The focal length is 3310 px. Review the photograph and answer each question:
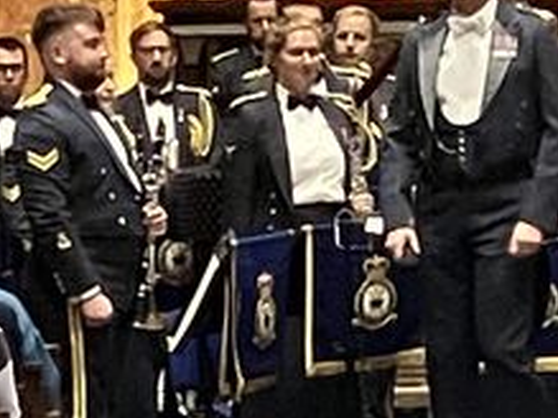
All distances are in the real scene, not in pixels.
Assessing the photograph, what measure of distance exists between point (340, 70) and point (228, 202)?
67.7 inches

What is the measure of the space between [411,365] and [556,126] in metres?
3.33

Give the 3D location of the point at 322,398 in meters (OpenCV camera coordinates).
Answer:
(0.16, 0.70, 12.19)

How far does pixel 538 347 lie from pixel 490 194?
1.08m

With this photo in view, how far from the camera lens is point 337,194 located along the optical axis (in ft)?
40.1

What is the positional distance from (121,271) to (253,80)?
1608 millimetres

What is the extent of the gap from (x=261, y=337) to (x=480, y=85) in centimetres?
158

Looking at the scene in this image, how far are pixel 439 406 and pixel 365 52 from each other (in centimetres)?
439

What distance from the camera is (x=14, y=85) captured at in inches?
545

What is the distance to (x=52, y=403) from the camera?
10.3 metres

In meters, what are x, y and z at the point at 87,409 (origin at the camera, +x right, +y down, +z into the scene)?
(-0.64, 0.67, 11.17)

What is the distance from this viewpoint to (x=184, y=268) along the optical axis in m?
12.3

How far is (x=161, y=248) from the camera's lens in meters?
12.3

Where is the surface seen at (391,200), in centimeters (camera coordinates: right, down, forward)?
(36, -3, 1053)

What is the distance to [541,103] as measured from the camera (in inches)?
411

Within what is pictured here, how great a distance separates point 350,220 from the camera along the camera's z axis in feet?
38.6

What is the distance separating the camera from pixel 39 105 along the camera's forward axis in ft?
36.5

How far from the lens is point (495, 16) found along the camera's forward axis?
415 inches
